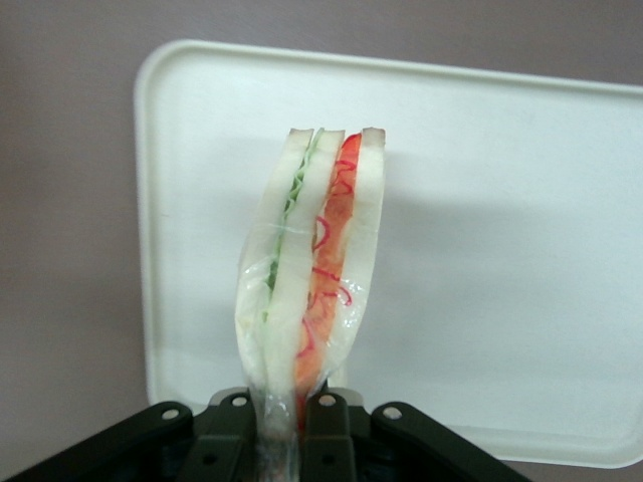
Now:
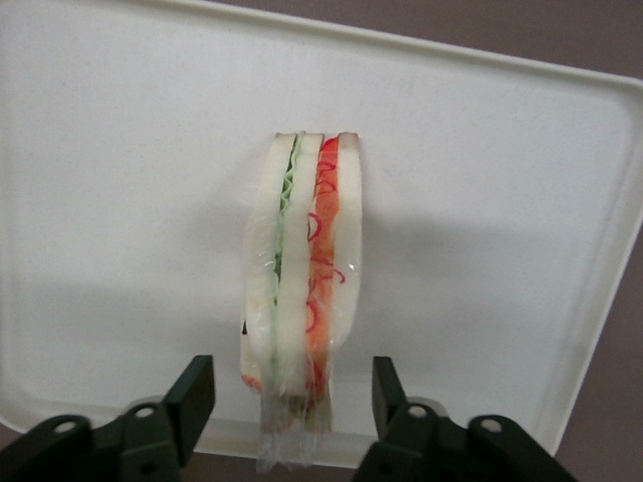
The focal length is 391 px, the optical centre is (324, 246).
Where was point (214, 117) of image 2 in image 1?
hidden
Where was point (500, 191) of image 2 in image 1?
[611, 205]
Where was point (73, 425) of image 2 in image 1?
on the gripper
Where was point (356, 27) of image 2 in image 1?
[480, 66]
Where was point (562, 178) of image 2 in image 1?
out of view
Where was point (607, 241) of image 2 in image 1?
out of view
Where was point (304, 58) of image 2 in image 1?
[433, 97]
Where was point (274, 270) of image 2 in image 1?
moved
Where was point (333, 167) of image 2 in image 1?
moved
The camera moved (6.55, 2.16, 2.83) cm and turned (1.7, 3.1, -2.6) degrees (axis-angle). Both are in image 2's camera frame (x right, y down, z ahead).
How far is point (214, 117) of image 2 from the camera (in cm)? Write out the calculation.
In image 1: hidden, so can't triangulate
Depth by eye ≈ 21.3 cm
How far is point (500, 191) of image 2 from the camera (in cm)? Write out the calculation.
In image 1: (611, 205)
Lens distortion: small
Without the rotation = (611, 205) rotated by (-1.7, -3.1, 2.6) degrees = (580, 230)
Parallax in x = 580 - 500 = 80 px
Pixels from centre = 580 - 324 = 256 px
Depth = (focal length · move right - pixels from centre · move ahead) / parallax = (391 · 6.55 - 256 · 2.83) / 80 = (2561.05 - 724.48) / 80 = 1836.57 / 80 = 23.0 cm
